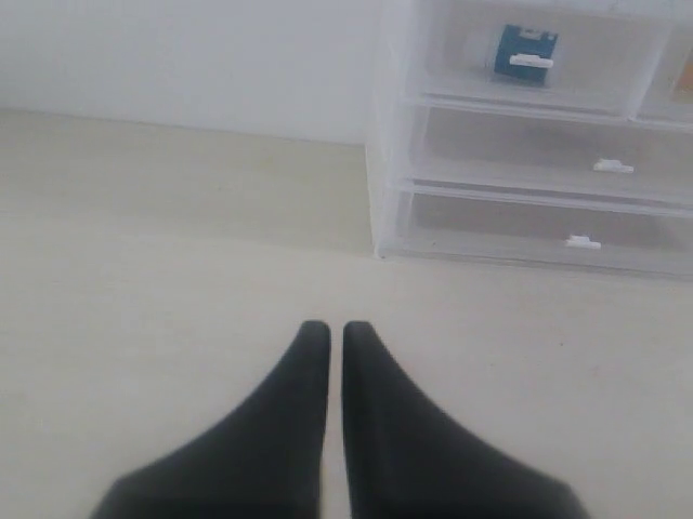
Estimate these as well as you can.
How far does the camera sit from the bottle near (523, 48)? 16 inches
Quick check: the bottle near (523, 48) wider than 3 inches? No
